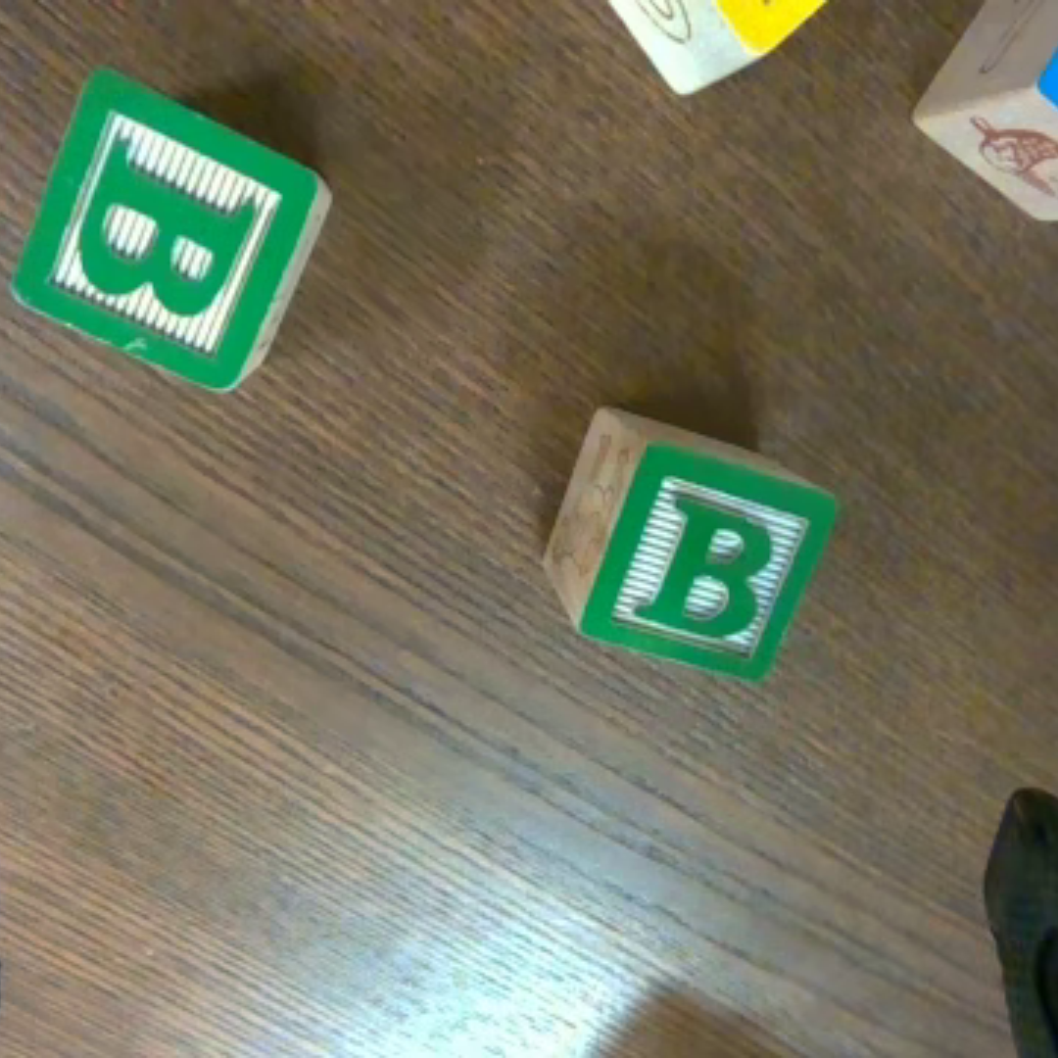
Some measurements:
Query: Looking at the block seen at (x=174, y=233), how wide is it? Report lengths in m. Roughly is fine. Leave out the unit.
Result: 0.03
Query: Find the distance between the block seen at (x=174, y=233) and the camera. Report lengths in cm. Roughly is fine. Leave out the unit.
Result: 12
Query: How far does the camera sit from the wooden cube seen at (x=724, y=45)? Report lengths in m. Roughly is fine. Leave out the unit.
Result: 0.12
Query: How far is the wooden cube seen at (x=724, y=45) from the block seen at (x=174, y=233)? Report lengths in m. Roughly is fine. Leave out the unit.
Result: 0.07
